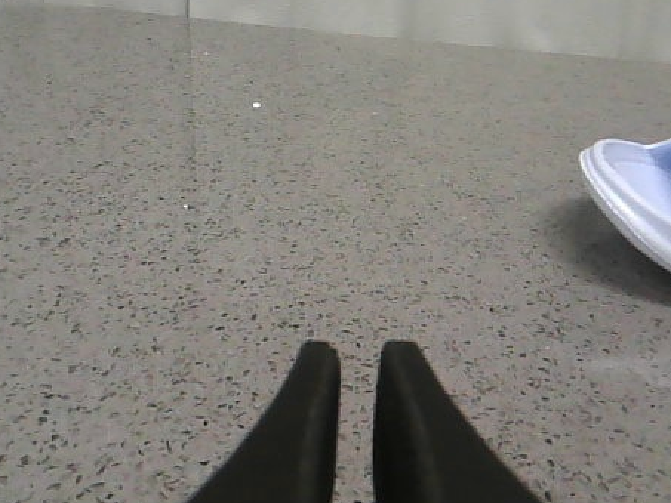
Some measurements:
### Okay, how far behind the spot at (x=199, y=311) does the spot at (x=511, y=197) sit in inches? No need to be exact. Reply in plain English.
How much farther the spot at (x=511, y=197) is than the spot at (x=199, y=311) from the camera: 4 inches.

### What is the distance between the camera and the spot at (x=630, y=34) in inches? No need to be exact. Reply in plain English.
Relative to the camera, the spot at (x=630, y=34) sits at a depth of 23 inches.

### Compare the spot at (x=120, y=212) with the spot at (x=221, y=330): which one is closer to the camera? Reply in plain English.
Looking at the spot at (x=120, y=212) and the spot at (x=221, y=330), what sits nearer the lens is the spot at (x=221, y=330).

